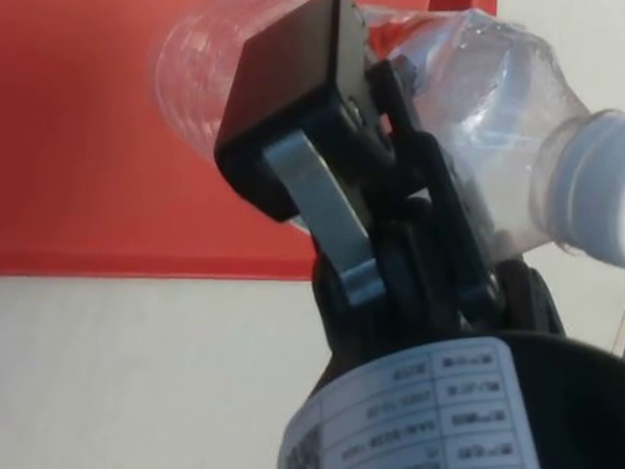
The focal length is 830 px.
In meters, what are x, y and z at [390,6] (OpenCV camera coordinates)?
(0.046, -0.135, 0.493)

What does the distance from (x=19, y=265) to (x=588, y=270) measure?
414 mm

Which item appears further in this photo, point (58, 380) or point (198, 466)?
point (198, 466)

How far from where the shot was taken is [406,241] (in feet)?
0.556

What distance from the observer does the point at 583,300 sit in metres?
0.644

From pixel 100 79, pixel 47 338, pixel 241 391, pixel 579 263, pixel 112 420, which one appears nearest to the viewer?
pixel 100 79

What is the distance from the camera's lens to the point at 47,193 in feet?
1.451

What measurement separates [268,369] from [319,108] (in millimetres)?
392

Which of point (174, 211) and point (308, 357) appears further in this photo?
point (308, 357)

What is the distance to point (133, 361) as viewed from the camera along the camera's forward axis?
0.496 meters

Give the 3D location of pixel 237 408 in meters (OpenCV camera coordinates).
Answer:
(-0.049, 0.113, 0.540)

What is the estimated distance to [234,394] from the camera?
0.536 meters

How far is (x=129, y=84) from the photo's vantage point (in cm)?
44.4

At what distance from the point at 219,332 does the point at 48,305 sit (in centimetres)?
10.6

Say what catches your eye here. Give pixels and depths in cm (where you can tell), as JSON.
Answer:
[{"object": "tray", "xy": [28, 66], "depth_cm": 41.9}, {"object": "bottle", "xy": [493, 179]}]

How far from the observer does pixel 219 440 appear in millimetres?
542

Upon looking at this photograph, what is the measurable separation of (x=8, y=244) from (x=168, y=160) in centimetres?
9.6

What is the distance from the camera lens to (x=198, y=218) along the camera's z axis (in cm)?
48.4
